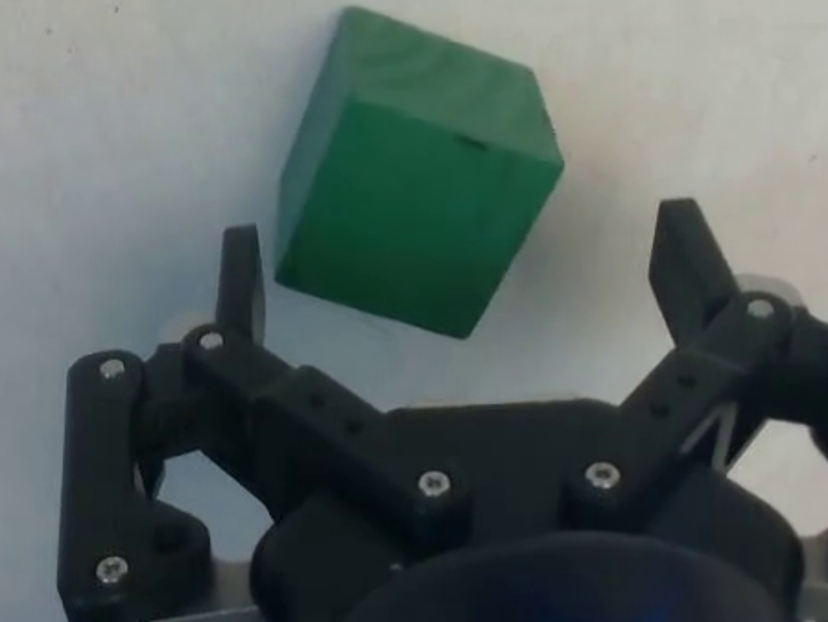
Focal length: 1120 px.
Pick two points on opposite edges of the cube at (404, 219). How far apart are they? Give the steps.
Actual span ≈ 6.6 cm
Opposite edges: (371, 313), (467, 47)
Span in the image = √((467 - 371)² + (313 - 47)²) = 283 px
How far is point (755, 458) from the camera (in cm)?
34.8
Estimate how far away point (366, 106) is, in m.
0.22
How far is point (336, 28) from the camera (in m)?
0.27
